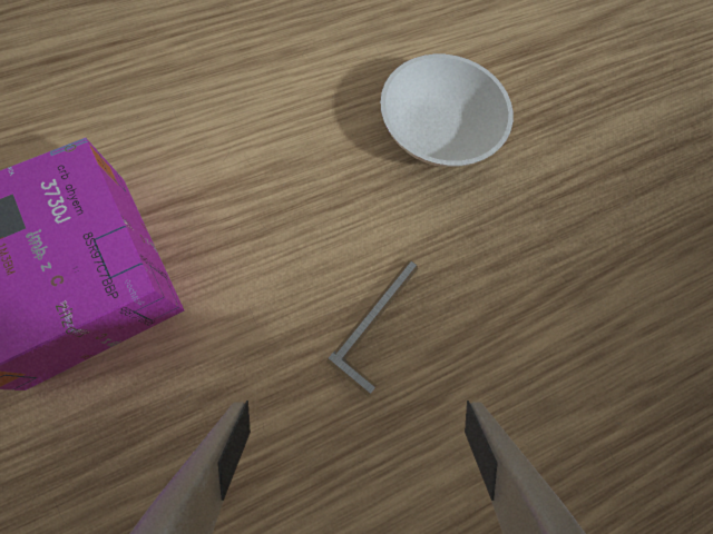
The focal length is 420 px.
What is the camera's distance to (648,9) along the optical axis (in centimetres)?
33.9

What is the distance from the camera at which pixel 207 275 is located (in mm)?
246

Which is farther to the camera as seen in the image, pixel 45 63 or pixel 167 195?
pixel 45 63

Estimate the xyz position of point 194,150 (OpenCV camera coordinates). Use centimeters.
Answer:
(-10.5, -7.6, 27.1)

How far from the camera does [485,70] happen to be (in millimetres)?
276

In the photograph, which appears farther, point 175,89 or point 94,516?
point 175,89

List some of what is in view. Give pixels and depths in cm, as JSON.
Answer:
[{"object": "hex key", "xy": [364, 327], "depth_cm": 23.5}, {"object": "bowl", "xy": [446, 110], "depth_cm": 28.9}, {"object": "box", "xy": [72, 265], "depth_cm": 19.7}]

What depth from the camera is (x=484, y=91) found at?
0.28 meters

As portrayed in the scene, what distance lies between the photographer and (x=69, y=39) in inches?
11.51

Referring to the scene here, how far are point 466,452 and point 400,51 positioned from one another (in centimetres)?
27.3

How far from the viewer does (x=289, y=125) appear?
0.925 ft

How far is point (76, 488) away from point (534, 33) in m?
0.42

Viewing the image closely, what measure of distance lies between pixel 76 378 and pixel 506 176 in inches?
11.16

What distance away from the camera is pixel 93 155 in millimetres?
216

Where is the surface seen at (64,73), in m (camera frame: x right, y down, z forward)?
(-0.198, -0.131, 0.283)

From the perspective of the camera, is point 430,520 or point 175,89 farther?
point 175,89

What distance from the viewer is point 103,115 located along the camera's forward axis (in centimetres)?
27.5

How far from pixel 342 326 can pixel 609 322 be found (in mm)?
162
